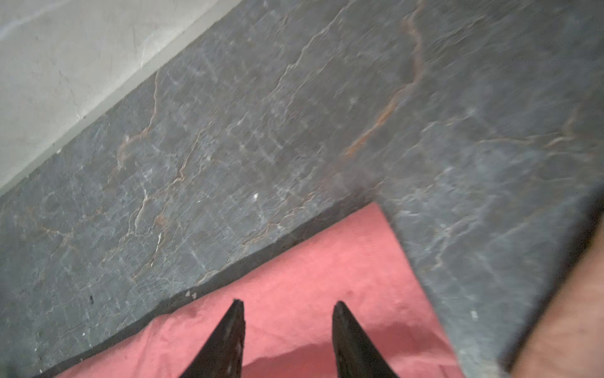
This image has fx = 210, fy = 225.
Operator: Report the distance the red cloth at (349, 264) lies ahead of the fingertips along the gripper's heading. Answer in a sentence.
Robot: Along where the gripper points, the separation between its tips and the red cloth at (349, 264) is 5.3 cm.
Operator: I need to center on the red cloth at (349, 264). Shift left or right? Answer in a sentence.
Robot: The side of the gripper that the red cloth at (349, 264) is on is the right.
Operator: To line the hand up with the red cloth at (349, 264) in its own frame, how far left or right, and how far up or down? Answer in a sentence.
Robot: In the tool frame, pointing the fingers straight at the red cloth at (349, 264) calls for a shift of 4.6 cm to the right and 2.8 cm down.
